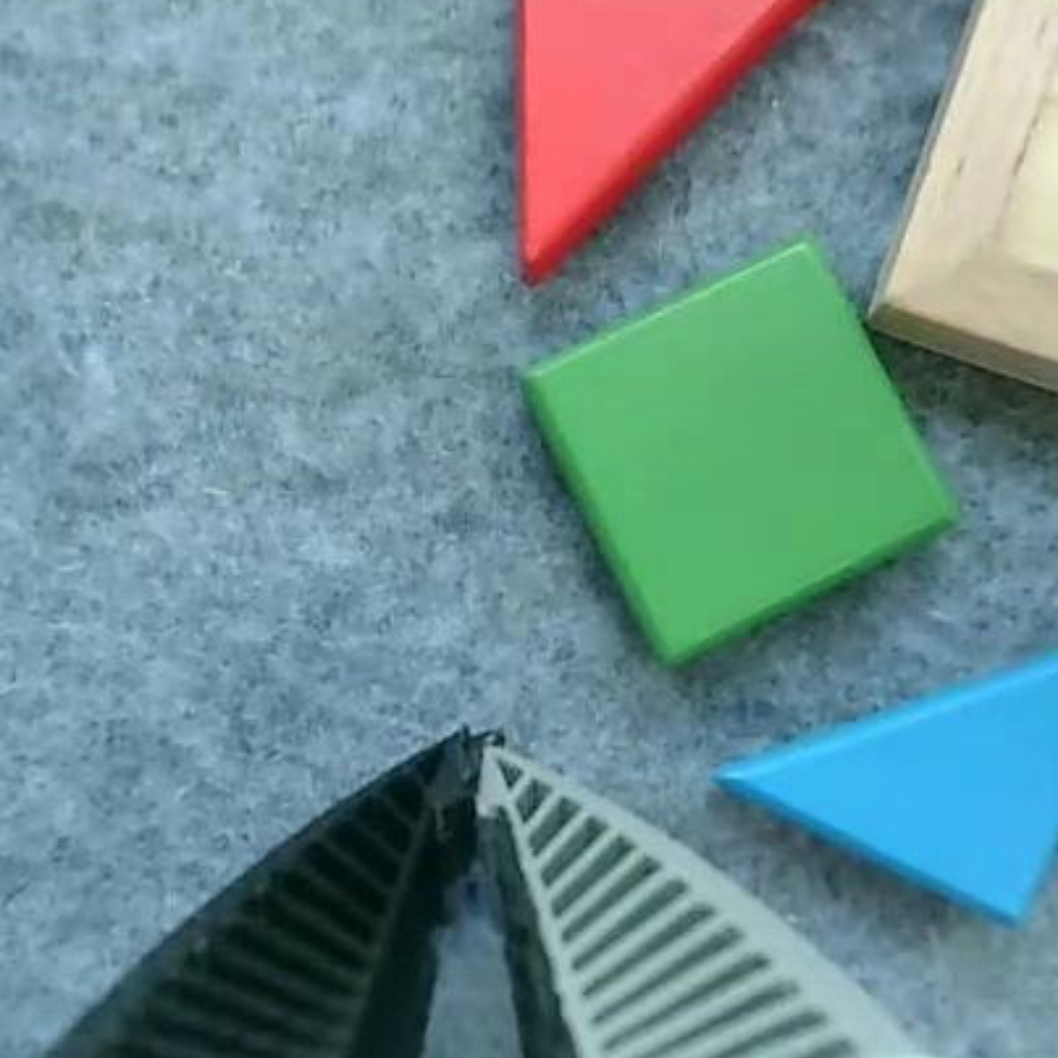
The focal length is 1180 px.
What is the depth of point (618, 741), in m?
0.134
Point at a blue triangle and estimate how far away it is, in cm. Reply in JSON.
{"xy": [959, 765], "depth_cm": 12.3}
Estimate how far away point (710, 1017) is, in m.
0.087
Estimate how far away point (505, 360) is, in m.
0.137
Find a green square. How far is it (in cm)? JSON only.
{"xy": [739, 447], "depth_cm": 12.5}
